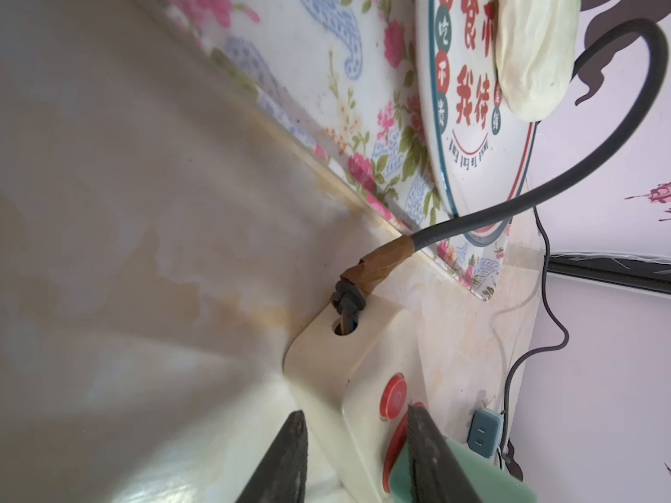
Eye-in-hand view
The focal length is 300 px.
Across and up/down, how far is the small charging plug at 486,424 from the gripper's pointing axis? 15.3cm to the right, 22.3cm down.
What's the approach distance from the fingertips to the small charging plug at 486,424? About 16.5cm.
